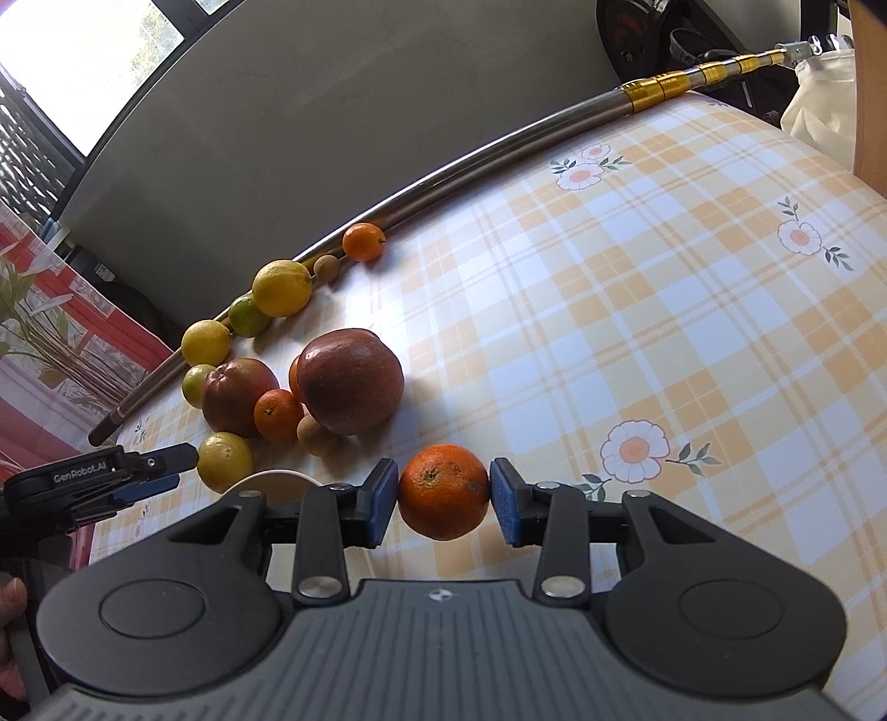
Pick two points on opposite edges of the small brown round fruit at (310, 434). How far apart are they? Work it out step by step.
Actual size ~ 2.8 cm
Edge pixels: (297, 425), (332, 450)
Apparent size = sqrt((332 - 297)**2 + (450 - 425)**2) = 43 px
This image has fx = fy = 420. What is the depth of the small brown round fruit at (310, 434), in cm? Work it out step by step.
Depth = focal length * actual size / apparent size = 420 * 2.8 / 43 = 27.3 cm
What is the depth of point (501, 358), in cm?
23.6
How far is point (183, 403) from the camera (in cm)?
43.7
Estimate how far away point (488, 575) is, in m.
0.170
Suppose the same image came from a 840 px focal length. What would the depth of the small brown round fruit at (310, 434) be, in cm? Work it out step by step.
Depth = focal length * actual size / apparent size = 840 * 2.8 / 43 = 54.7 cm
